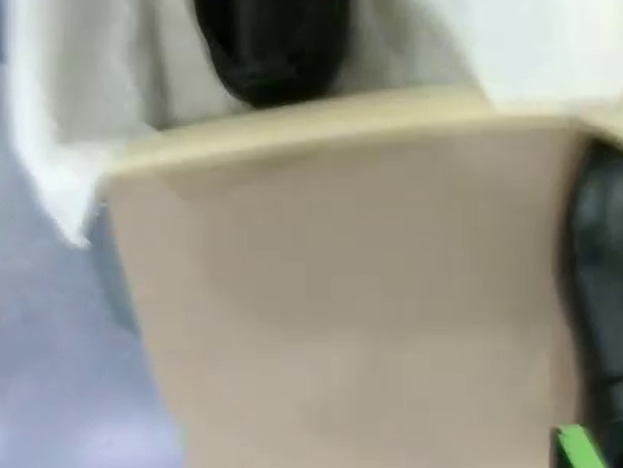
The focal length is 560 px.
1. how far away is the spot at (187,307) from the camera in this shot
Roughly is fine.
Roughly 36 centimeters.
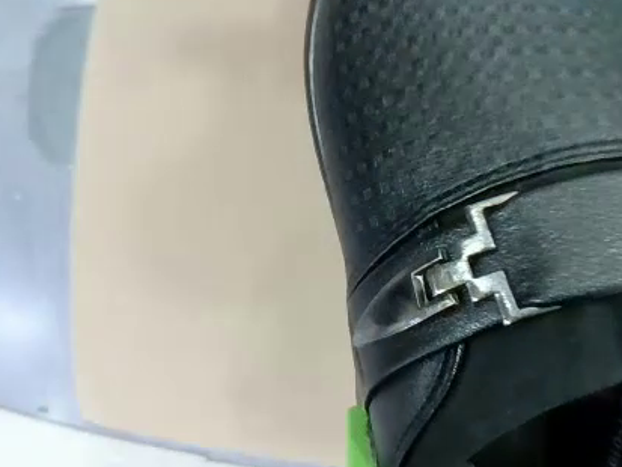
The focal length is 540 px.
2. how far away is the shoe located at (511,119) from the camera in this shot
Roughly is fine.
Roughly 10 centimeters.
